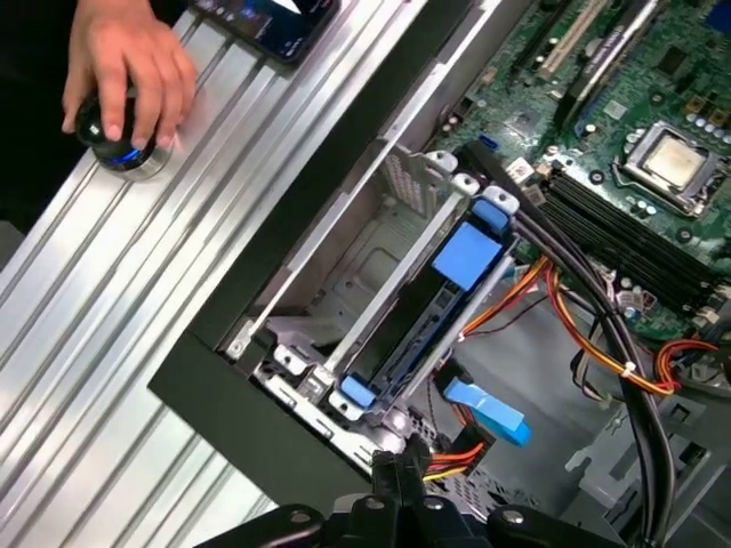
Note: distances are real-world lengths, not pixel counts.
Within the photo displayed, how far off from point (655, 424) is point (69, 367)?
0.46 meters

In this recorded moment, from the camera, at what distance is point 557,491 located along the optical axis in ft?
1.13

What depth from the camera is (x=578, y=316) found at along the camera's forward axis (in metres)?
0.35

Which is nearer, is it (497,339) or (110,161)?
(497,339)

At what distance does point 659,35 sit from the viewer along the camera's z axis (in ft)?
1.12

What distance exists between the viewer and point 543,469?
1.138 ft

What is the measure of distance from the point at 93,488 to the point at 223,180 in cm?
30.0

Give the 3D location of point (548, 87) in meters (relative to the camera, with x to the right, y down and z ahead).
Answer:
(0.143, -0.150, 0.350)

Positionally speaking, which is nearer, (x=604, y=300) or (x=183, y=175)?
(x=604, y=300)

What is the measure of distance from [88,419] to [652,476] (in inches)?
17.21

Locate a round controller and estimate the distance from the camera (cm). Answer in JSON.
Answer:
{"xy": [118, 145], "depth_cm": 37.5}

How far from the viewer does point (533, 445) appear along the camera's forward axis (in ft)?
1.15

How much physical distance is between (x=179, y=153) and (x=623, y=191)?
14.87 inches

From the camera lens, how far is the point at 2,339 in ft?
1.39

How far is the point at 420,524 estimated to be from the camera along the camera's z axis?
0.335 ft

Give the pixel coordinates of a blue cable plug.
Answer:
(491,413)

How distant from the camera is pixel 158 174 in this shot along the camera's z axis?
41.6 centimetres

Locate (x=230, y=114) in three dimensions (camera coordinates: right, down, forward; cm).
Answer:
(-12.4, -15.1, 41.1)

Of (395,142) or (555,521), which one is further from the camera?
(395,142)
